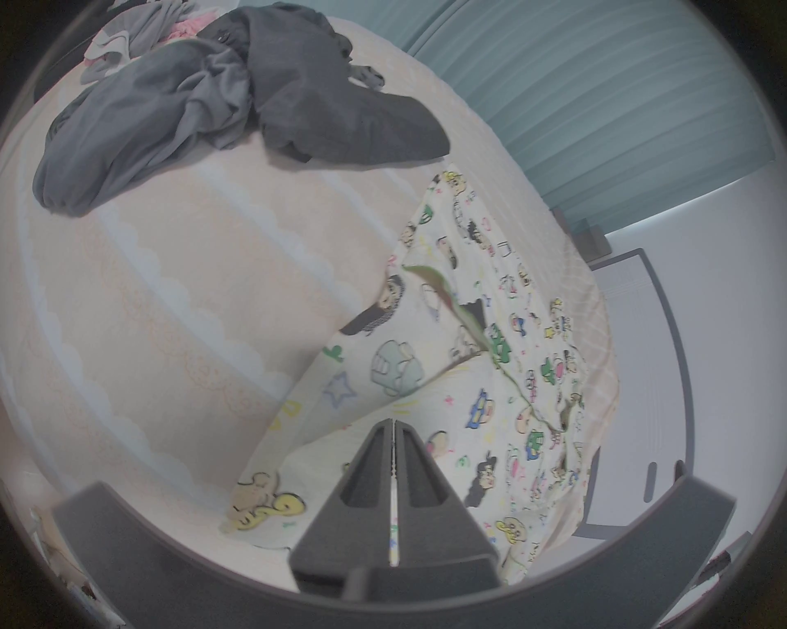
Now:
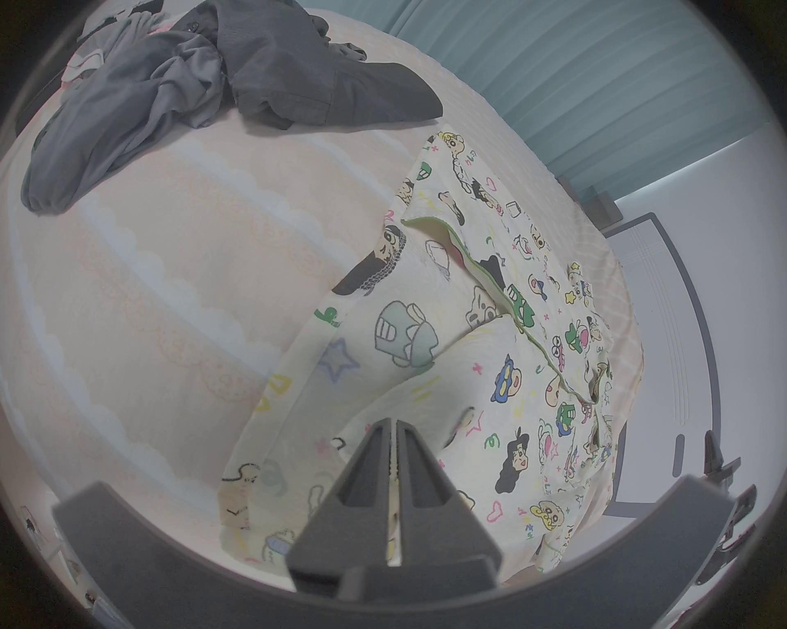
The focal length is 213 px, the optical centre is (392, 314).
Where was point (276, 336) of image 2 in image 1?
[291, 368]
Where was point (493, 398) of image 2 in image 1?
[467, 425]
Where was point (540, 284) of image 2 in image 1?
[521, 321]
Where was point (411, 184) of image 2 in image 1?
[413, 228]
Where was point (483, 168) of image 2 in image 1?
[481, 209]
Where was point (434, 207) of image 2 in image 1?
[432, 255]
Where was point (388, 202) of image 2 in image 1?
[392, 247]
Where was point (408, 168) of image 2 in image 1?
[412, 211]
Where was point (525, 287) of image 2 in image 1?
[506, 325]
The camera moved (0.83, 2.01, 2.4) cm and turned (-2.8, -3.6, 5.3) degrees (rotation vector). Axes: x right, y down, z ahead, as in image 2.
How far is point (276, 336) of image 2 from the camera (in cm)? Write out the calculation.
Match in image 1: (291, 368)
Lens distortion: too large to triangulate
Depth by eye ≈ 9.9 cm
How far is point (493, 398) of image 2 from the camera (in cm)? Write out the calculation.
Match in image 1: (467, 425)
Lens distortion: too large to triangulate
Depth by eye ≈ 15.6 cm
